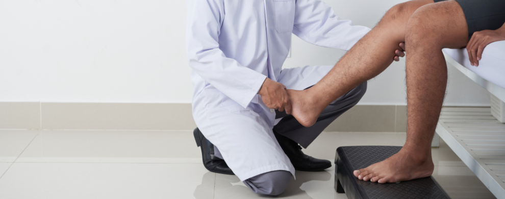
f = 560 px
(1) Quick one: depth of the doctor's black dress shoe at (300, 156)?
1. 10.9 feet
2. 3.9 feet
3. 6.5 feet
Solution: 3.
